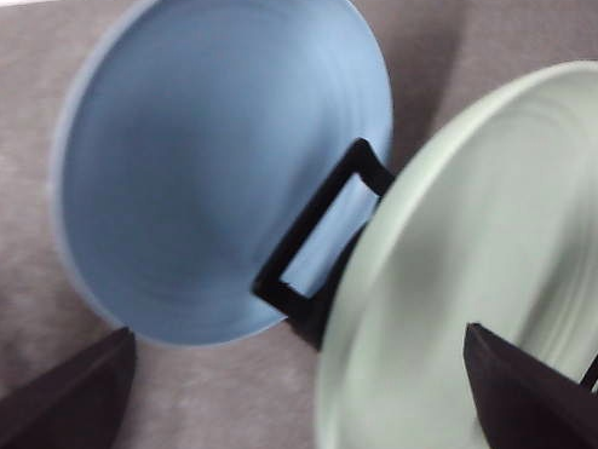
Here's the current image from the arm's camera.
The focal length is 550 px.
camera range to the point at (550,358)	0.266 m
nearer item, the point at (494,315) vs the point at (41,289)	The point at (494,315)
the point at (385,86) z-depth	0.321 m
d(the point at (41,289), the point at (256,231))	0.225 m
d(the point at (364,27), the point at (550,358))	0.193 m
